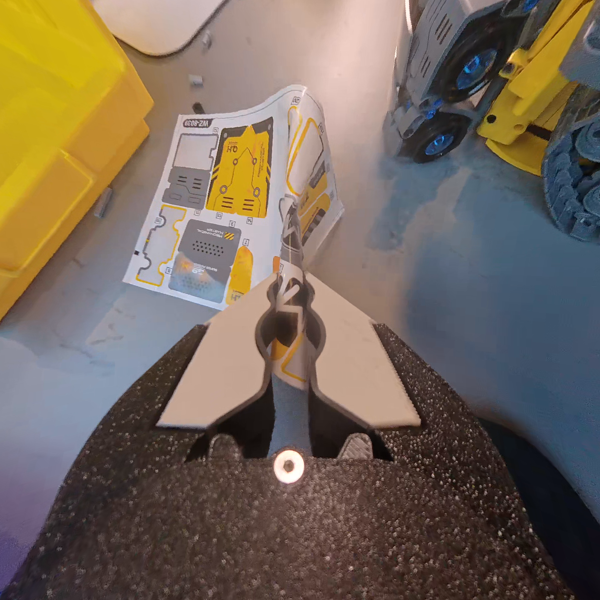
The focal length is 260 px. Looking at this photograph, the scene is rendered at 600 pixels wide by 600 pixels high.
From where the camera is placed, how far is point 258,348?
0.085 metres

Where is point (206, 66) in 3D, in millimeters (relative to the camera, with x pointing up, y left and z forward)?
(186, 74, 207)

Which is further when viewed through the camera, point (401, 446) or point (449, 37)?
point (449, 37)

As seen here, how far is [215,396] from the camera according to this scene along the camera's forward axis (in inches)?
2.75

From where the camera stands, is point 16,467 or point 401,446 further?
point 16,467

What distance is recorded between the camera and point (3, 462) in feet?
0.536

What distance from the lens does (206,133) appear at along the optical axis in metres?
0.196

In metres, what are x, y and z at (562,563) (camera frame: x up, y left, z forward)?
(-0.121, -0.121, 0.120)

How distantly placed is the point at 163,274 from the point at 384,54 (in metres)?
0.231

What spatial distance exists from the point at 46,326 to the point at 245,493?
0.211 metres

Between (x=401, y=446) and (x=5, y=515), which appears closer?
(x=401, y=446)

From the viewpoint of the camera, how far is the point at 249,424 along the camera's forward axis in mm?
69

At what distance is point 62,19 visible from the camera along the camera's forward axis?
0.143 metres

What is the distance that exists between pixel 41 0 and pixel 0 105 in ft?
0.412

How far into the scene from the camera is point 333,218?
173 millimetres

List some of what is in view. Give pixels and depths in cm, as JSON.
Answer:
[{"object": "white sticker sheet", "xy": [221, 200], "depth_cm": 18.6}, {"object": "yellow bin", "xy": [47, 143], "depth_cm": 14.2}]

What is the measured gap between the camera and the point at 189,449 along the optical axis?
0.058 metres

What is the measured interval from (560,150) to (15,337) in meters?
0.348
